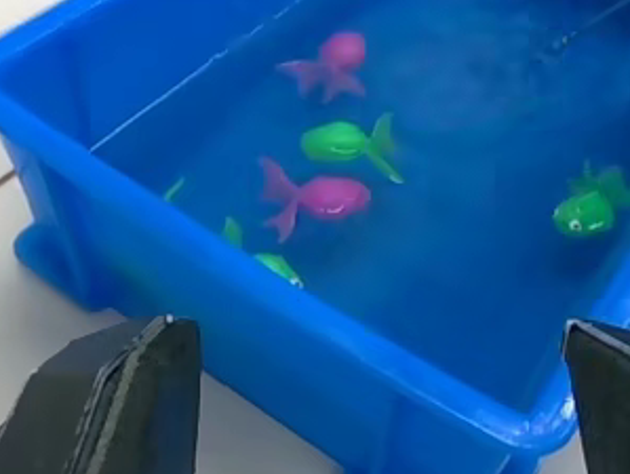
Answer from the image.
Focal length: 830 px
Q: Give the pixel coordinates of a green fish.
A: (x=597, y=205)
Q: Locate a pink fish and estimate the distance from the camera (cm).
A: (x=325, y=194), 29 cm
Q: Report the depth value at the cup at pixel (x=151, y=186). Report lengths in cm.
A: I can't tell, because I don't see any cup.
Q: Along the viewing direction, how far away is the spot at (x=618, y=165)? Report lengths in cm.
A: approximately 32 cm
